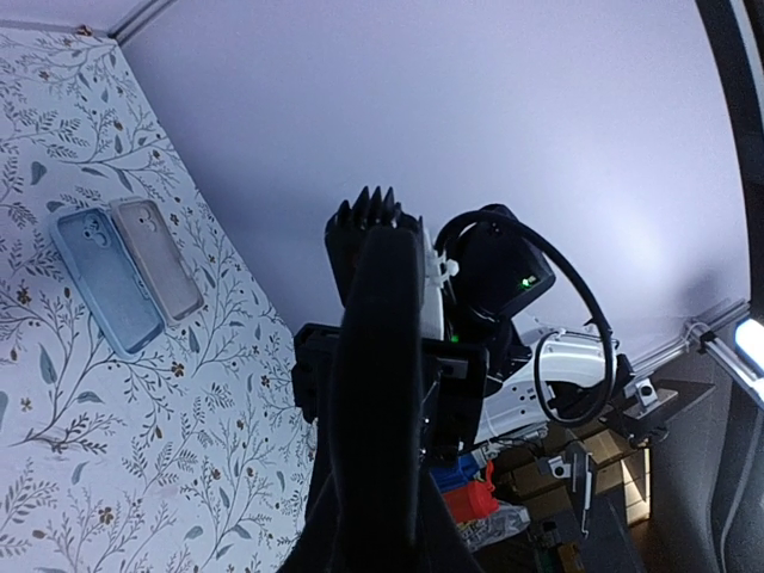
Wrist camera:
Pushing the floral cloth at (162,460) from its right side in the image, would it travel toward the middle or the edge of the photo? Return JSON. Answer: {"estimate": "the edge"}
If the phone case at (86,238) gets towed away from the middle of the image, which side goes first, left or right? Return JSON. Answer: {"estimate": "left"}
